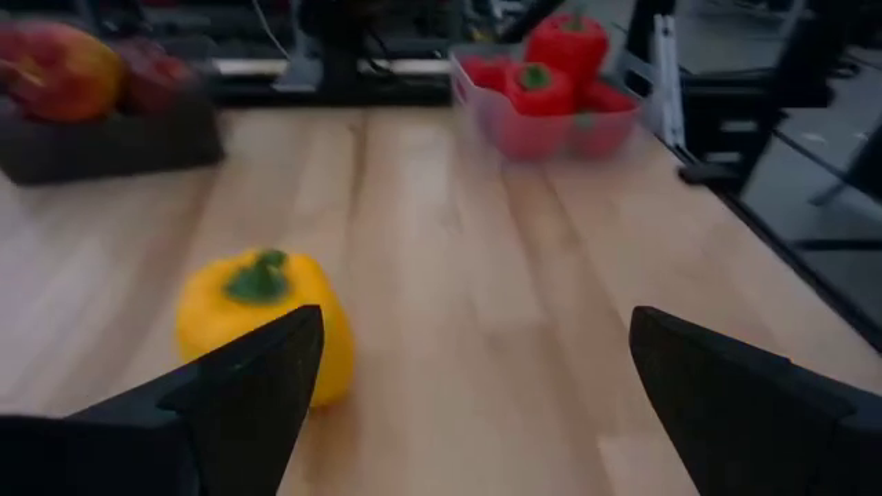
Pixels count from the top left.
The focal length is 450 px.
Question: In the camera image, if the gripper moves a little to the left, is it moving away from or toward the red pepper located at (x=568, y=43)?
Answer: away from

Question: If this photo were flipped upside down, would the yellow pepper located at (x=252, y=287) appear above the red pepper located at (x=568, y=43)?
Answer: yes

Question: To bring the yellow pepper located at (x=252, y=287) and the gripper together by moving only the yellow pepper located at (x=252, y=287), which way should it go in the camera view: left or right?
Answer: right

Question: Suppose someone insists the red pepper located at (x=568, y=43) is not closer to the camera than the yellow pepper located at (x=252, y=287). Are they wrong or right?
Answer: right

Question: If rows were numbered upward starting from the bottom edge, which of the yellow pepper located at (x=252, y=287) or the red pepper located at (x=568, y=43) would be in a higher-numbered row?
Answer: the red pepper

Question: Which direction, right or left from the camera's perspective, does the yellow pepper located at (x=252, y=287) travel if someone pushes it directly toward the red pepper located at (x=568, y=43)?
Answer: right

